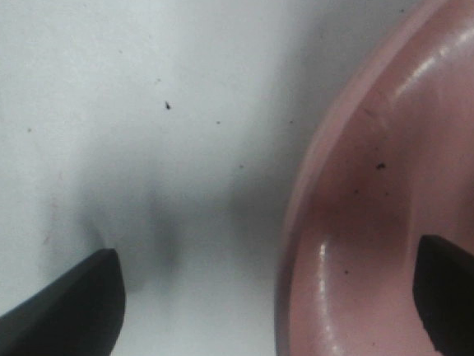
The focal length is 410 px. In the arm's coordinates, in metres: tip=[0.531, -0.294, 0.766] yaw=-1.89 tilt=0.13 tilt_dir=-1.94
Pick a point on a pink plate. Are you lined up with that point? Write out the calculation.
Pink plate: pixel (415, 155)
Spot straight below the gripper: (257, 254)
Offset right in the picture ≈ 0.047 m
Offset up in the picture ≈ 0.031 m
Picture right, in the arm's axes = (cos(yaw), sin(yaw)) = (cos(-1.89), sin(-1.89)) = (-0.314, -0.949)
Picture up, in the arm's axes = (-sin(yaw), cos(yaw)) = (0.949, -0.314)
Move = offset right · picture right + offset up · picture up = 0.047 · (-0.314, -0.949) + 0.031 · (0.949, -0.314) = (0.015, -0.054) m
Target = tip + move = (0.531, -0.294) + (0.015, -0.054) = (0.546, -0.348) m
Distance to move = √(0.015² + (-0.054)²) = 0.056 m
Lined up (within 0.02 m)? 0.056 ≥ 0.02, so no
